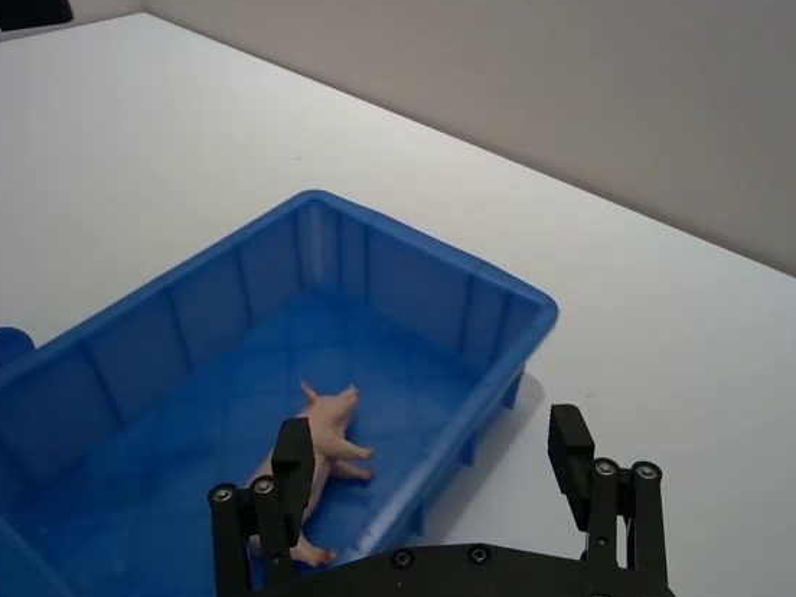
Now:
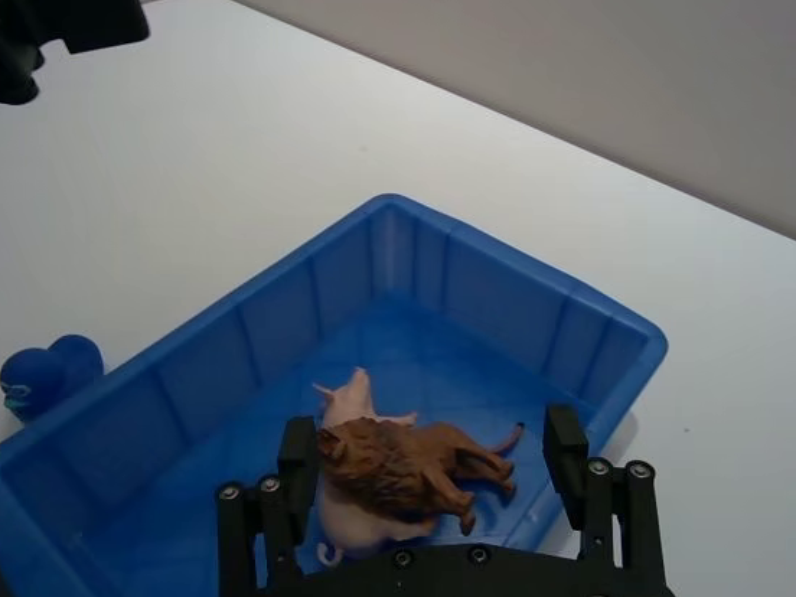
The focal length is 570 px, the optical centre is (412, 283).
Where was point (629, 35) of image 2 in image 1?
[536, 53]
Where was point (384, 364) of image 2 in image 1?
[313, 349]
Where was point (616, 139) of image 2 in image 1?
[531, 147]
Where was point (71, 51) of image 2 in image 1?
[3, 28]
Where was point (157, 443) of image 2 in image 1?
[89, 420]
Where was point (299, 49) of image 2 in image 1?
[237, 68]
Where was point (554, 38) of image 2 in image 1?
[472, 56]
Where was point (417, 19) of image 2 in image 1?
[348, 40]
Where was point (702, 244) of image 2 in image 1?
[607, 238]
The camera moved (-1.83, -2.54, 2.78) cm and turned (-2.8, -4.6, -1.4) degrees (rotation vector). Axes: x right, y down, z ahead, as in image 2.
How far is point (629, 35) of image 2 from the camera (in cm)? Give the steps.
Same point in image 1: (536, 53)
Lens distortion: small
Without the rotation = (536, 53) rotated by (2.8, 4.6, 1.4) degrees = (594, 18)
Parallax in x = 594 - 629 = -35 px
Pixels from centre = 594 - 412 = 182 px
Depth = (focal length * move right - pixels from centre * move ahead) / parallax = (570 * (-1.83) - 182 * 2.78) / (-35) = (-1043.1 - 505.96) / (-35) = -1549.06 / (-35) = 44.3 cm
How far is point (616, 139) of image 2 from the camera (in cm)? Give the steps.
Same point in image 1: (531, 147)
Lens distortion: small
Without the rotation = (531, 147) rotated by (2.8, 4.6, 1.4) degrees = (585, 118)
Parallax in x = 585 - 616 = -31 px
Pixels from centre = 585 - 412 = 173 px
Depth = (focal length * move right - pixels from centre * move ahead) / parallax = (570 * (-1.83) - 173 * 2.78) / (-31) = (-1043.1 - 480.94) / (-31) = -1524.04 / (-31) = 49.2 cm
